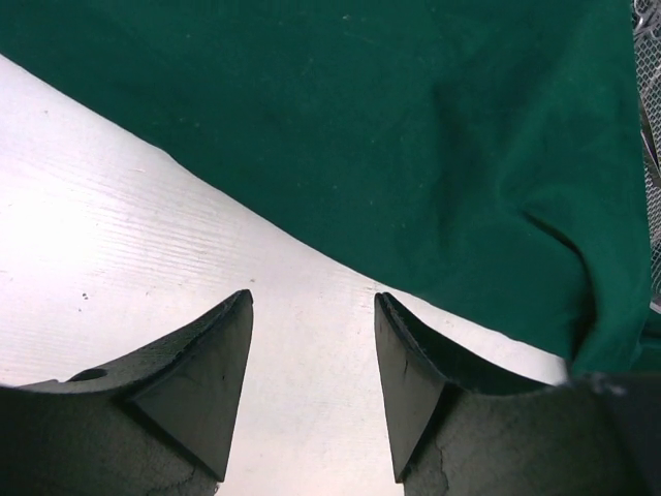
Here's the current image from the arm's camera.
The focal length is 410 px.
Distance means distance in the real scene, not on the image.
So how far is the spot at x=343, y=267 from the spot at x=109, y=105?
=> Straight line: 19.6 cm.
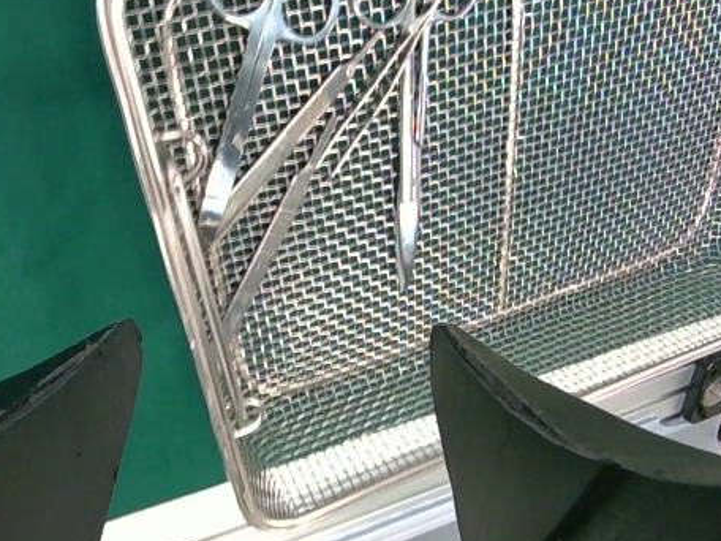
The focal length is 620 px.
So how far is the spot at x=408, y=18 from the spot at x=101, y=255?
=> Straight line: 16.0 cm.
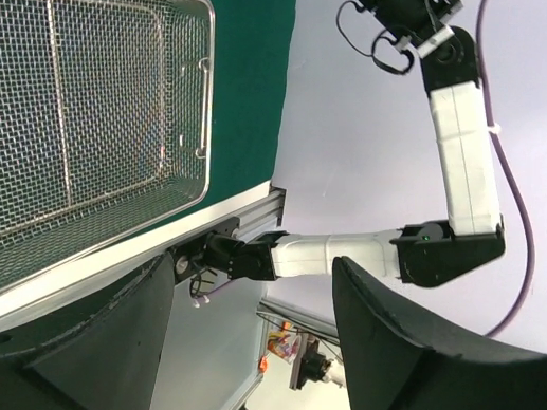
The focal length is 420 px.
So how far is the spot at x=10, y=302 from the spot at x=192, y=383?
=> Straight line: 48.0 cm.
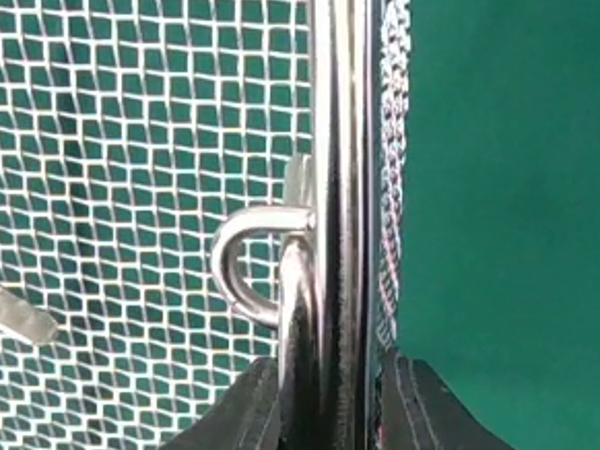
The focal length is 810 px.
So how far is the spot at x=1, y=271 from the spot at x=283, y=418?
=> Straight line: 13.0 cm.
